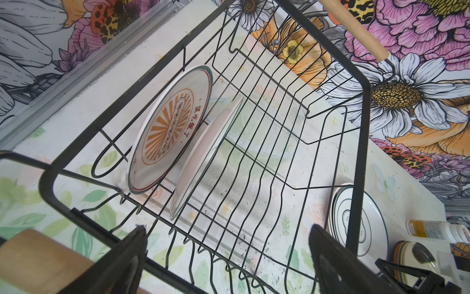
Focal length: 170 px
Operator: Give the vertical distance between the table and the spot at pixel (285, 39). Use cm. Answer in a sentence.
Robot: The spot at pixel (285, 39) is 5.1 cm above the table.
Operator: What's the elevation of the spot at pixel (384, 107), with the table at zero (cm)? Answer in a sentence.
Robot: Measured up from the table, the spot at pixel (384, 107) is at 9.0 cm.
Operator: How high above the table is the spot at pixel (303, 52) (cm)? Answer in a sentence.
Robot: Measured up from the table, the spot at pixel (303, 52) is at 5.8 cm.
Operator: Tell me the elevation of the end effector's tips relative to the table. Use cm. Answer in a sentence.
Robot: The tool tip's height over the table is 21.7 cm.
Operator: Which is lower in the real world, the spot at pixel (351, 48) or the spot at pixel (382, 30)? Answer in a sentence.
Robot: The one that's lower is the spot at pixel (351, 48).
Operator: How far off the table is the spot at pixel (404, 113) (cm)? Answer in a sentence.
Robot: Measured up from the table, the spot at pixel (404, 113) is at 11.3 cm.
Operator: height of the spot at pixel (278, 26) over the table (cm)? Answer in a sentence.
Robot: Relative to the table, the height of the spot at pixel (278, 26) is 6.4 cm.
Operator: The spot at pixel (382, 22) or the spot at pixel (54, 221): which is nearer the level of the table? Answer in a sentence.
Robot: The one that's lower is the spot at pixel (54, 221).
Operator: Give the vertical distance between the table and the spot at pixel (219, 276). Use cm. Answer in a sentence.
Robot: Relative to the table, the height of the spot at pixel (219, 276) is 0.0 cm.
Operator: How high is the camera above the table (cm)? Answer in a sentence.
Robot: The lens's height over the table is 31.5 cm.
